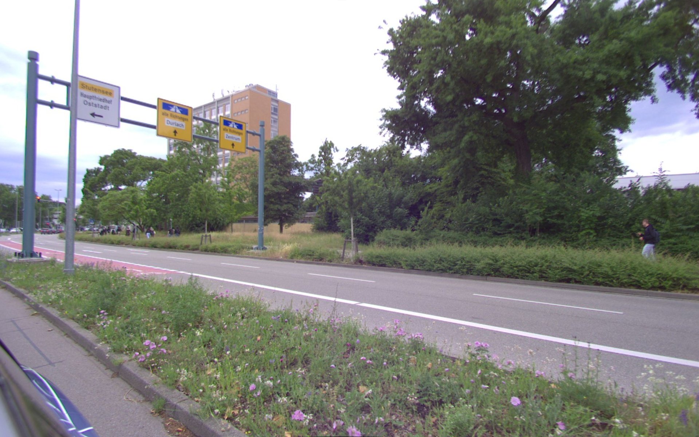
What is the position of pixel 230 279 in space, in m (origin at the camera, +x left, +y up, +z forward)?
(3.41, -1.83, 10.94)

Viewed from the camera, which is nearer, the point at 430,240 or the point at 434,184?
the point at 430,240

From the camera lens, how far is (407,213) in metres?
28.3

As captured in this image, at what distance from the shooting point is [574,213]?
1613cm

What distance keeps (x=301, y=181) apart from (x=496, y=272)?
28.8m

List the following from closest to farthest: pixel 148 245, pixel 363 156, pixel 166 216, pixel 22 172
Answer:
pixel 22 172 → pixel 148 245 → pixel 363 156 → pixel 166 216

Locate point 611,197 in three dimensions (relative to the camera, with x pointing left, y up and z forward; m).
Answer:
(-11.28, 0.81, 15.36)

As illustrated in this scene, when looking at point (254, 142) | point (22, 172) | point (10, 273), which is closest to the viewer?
point (10, 273)

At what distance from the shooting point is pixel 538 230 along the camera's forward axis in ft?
56.3

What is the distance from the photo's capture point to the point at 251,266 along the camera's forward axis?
16.2 meters

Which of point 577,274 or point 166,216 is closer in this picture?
point 577,274

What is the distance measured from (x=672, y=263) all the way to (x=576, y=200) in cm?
899

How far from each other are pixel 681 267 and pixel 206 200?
82.2 ft

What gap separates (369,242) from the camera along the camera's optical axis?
92.9ft

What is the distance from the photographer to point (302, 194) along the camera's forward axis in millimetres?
40943

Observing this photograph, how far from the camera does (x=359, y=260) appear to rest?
15.9 m

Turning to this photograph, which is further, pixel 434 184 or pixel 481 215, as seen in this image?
pixel 434 184

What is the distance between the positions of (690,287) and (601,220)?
8.12 metres

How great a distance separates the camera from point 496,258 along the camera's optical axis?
38.7 ft

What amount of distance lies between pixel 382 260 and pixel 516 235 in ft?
23.7

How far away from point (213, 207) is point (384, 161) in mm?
20006

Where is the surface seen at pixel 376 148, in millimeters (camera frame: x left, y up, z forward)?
(-3401, 6953, 37917)

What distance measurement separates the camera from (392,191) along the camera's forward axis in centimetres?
2884
